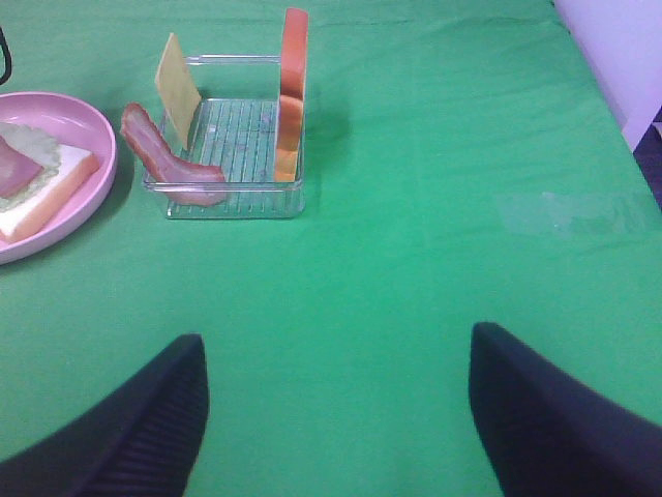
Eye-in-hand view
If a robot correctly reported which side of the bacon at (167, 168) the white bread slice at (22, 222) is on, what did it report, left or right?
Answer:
left
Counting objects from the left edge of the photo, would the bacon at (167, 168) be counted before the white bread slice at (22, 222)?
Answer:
no
